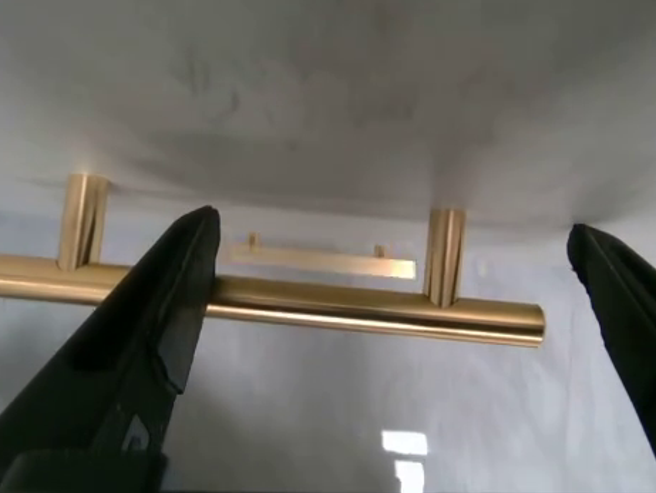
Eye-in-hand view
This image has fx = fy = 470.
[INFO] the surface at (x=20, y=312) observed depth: 57 centimeters.
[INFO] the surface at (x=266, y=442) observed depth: 55 centimeters.
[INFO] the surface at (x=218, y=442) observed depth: 55 centimeters.
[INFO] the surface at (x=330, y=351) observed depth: 55 centimeters.
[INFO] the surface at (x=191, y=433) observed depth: 55 centimeters.
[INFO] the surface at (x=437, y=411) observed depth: 54 centimeters.
